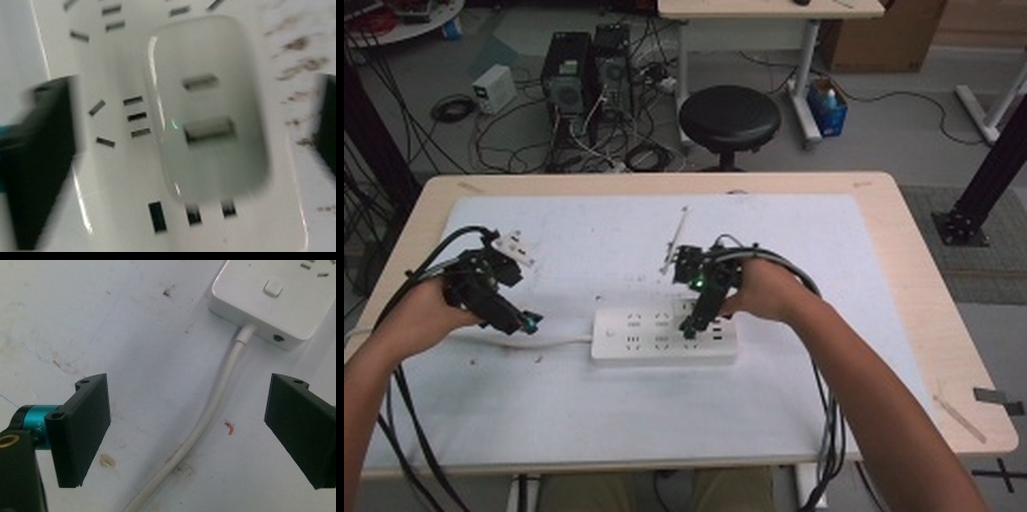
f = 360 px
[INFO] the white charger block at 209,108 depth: 14.5cm
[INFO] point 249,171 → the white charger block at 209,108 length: 3.0cm
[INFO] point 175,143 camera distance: 14.6cm
